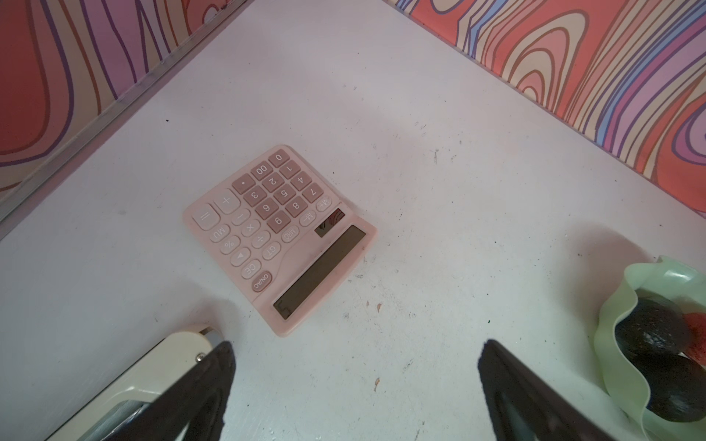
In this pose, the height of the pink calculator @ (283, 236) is 40 millimetres.
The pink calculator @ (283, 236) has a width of 120 millimetres.
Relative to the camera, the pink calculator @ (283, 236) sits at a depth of 226 millimetres.
